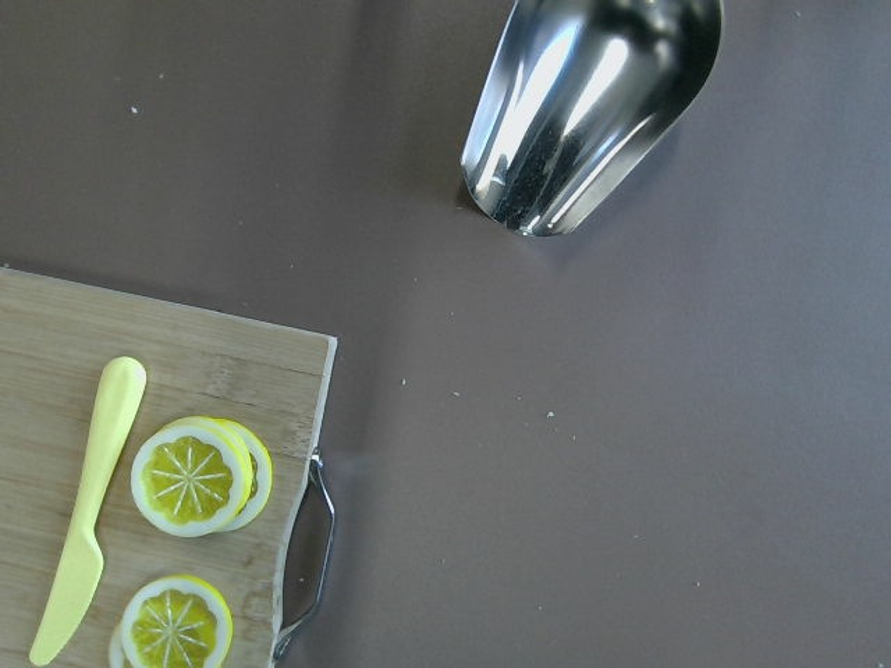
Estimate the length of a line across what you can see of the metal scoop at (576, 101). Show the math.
True size ~ 9.0 cm
Edges: (488, 70), (664, 132)
Size in pixels = sqrt((664 - 488)**2 + (132 - 70)**2) = 187 px
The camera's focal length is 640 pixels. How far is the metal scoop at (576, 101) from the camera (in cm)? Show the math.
Depth = focal length * true size / size in pixels = 640 * 9.0 / 187 = 30.8 cm
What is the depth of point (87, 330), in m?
0.335
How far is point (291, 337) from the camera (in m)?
0.332
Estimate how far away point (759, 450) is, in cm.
34.3
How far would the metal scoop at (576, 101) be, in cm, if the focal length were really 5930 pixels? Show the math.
Depth = focal length * true size / size in pixels = 5930 * 9.0 / 187 = 285.4 cm
